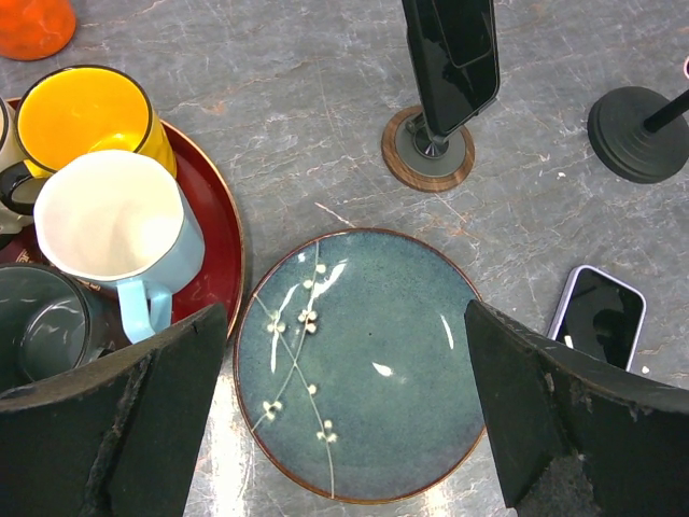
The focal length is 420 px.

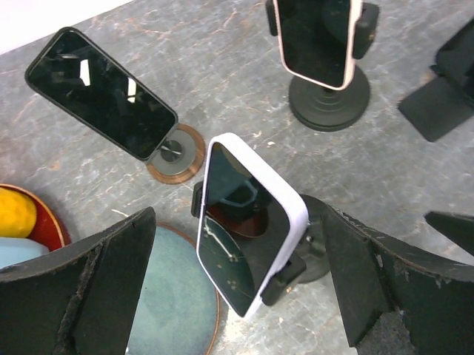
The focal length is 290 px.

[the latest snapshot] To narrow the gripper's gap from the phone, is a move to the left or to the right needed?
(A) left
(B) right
A
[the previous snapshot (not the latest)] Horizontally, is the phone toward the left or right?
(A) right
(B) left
A
